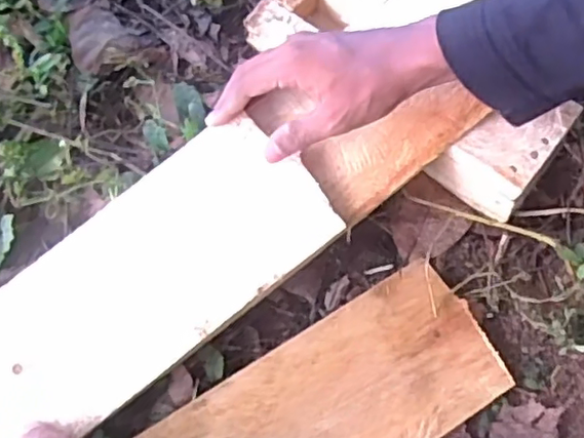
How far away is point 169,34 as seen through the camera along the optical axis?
570 millimetres

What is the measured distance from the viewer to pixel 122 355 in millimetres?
450

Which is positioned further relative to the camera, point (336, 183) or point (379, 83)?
point (336, 183)

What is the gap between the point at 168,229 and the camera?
0.465 meters

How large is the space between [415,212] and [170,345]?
0.693 ft

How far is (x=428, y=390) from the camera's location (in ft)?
1.519

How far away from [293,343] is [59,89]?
0.287 meters

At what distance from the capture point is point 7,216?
49.8 centimetres

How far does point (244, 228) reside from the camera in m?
0.456

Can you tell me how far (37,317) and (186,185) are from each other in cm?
14.0

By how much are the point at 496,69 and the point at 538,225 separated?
0.573 ft

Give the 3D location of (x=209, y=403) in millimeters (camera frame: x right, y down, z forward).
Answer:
(-57, 127, 457)

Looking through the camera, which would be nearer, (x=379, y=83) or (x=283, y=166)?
(x=379, y=83)

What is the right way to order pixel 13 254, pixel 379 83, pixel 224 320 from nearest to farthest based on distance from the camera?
pixel 379 83
pixel 224 320
pixel 13 254

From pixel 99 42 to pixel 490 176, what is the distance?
0.351 m

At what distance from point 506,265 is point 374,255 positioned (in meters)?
0.101

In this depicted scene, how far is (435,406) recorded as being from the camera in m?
0.460

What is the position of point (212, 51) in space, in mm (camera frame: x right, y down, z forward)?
(-70, -148, 560)

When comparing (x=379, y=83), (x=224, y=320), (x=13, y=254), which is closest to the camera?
(x=379, y=83)

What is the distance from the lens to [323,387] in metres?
0.461

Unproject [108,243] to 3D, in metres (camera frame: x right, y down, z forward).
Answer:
(-0.132, 0.017, 0.465)

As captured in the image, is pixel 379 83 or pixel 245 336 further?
pixel 245 336

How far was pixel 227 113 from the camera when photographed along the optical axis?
0.450 m
